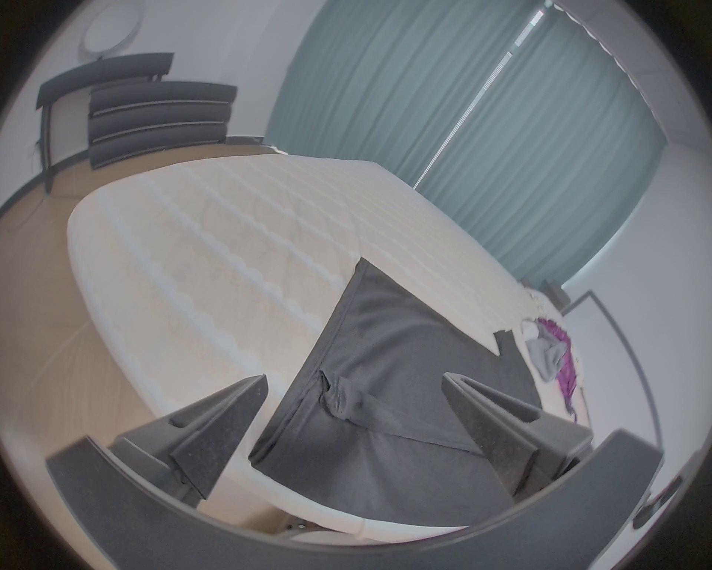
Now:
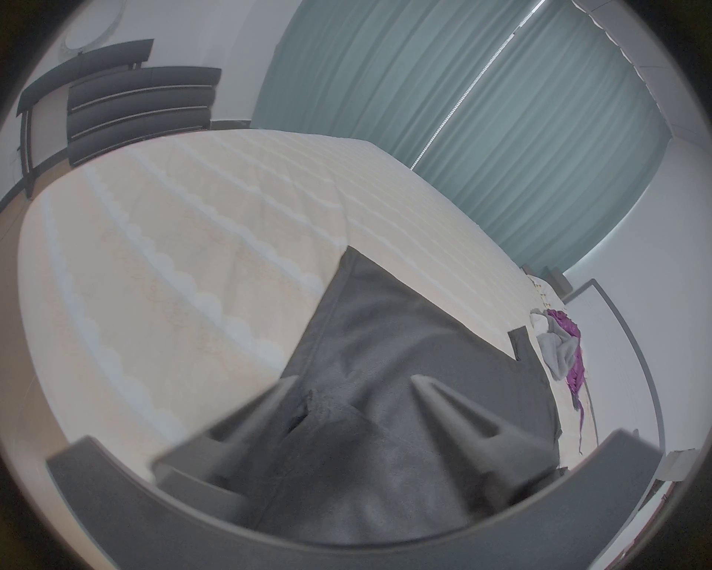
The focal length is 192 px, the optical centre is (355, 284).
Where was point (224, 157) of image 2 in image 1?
[262, 183]
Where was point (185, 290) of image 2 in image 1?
[255, 280]
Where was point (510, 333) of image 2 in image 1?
[495, 334]
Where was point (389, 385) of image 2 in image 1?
[388, 349]
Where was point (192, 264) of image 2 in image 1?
[257, 264]
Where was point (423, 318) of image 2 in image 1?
[415, 311]
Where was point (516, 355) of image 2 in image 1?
[499, 352]
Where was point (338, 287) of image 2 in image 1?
[354, 285]
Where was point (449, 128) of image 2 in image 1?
[450, 149]
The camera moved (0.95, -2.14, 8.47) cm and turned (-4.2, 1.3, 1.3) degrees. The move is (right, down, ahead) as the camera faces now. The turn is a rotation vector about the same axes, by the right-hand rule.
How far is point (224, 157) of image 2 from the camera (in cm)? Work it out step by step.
In image 1: (262, 183)
Lens distortion: too large to triangulate
Estimated depth ~ 24.2 cm
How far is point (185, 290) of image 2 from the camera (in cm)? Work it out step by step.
In image 1: (255, 280)
Lens distortion: too large to triangulate
Estimated depth ~ 11.4 cm
